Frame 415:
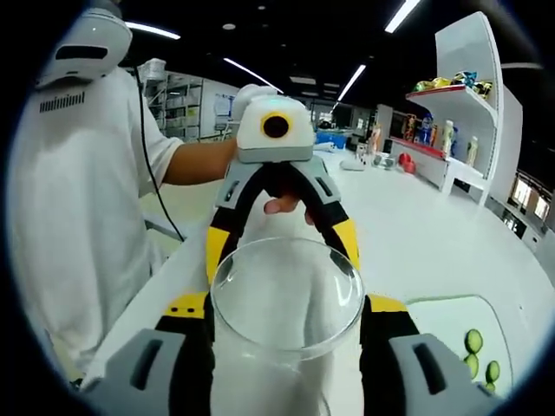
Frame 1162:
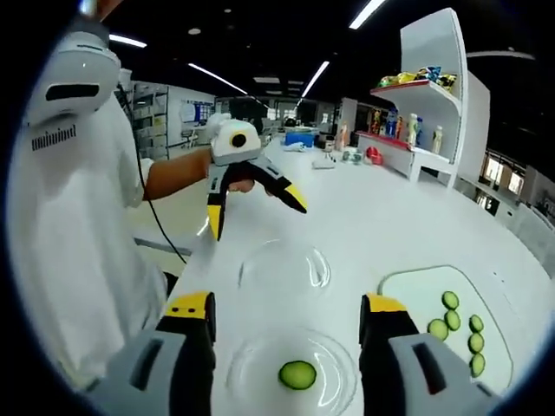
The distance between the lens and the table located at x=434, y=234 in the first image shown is 11 inches.
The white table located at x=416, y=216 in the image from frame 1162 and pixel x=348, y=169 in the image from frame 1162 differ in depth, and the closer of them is the white table located at x=416, y=216 in the image from frame 1162.
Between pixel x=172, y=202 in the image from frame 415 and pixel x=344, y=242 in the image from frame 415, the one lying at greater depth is pixel x=172, y=202 in the image from frame 415.
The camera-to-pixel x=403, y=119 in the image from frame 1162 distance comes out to 42 inches.
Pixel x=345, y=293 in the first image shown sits 4 inches from the camera.
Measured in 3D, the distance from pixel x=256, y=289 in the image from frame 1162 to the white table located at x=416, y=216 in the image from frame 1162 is 17 inches.
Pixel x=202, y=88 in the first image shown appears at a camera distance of 141 inches.
